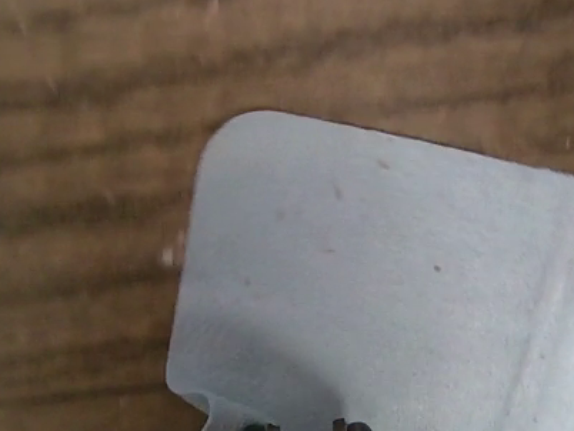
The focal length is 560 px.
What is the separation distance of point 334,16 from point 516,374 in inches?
2.73

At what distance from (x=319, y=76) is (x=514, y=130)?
0.114 ft

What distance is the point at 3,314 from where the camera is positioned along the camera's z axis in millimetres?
87

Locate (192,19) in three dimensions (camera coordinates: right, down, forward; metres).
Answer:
(-0.014, -0.029, 0.086)

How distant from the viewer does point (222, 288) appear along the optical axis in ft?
0.30

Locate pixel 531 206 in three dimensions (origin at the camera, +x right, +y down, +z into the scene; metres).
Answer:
(0.043, -0.002, 0.097)

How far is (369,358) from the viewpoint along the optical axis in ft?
0.31

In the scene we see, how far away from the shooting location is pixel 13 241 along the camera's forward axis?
86mm

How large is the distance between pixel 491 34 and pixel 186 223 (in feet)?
0.19

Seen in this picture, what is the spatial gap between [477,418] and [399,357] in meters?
0.02

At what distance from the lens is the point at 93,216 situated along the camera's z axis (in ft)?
0.28

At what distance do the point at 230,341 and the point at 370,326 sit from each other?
2.4 centimetres

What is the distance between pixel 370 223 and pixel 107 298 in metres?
0.04

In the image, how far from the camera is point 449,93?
92 millimetres

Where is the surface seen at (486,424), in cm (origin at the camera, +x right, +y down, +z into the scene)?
(3.6, 3.8, 9.8)

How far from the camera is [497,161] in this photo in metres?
0.10

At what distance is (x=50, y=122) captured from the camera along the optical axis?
0.278ft

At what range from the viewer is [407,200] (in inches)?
3.66
